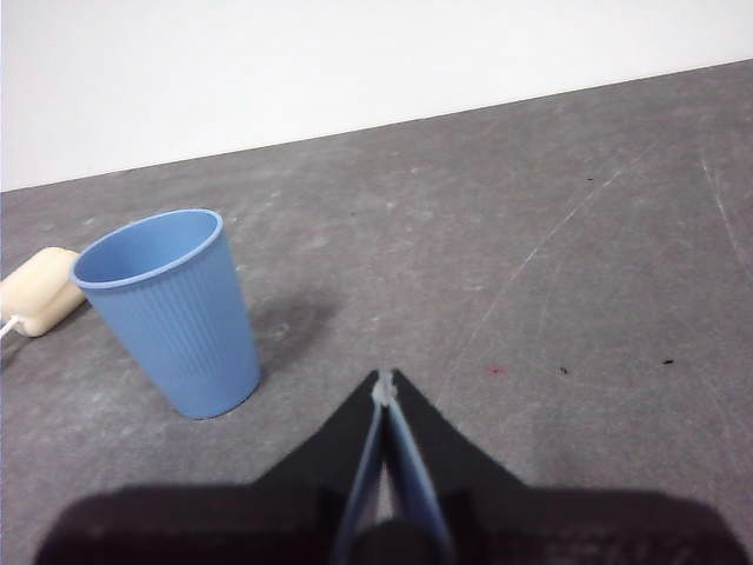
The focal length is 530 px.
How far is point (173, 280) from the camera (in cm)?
26.2
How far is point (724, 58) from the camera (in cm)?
65.0
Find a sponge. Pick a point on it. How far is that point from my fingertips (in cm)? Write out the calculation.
Where the fingertips would meet: pixel (385, 383), depth: about 13.4 cm
Sponge: pixel (42, 291), depth: about 44.0 cm
Forward = object depth - fingertip depth = 44.0 - 13.4 = 30.6 cm
Right of the fingertips: about -28.3 cm
Down from the fingertips: about -1.7 cm
Total distance = sqrt(forward^2 + right^2 + down^2) = sqrt(30.6^2 + (-28.3)^2 + (-1.7)^2) = 41.7 cm
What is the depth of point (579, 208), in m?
0.434
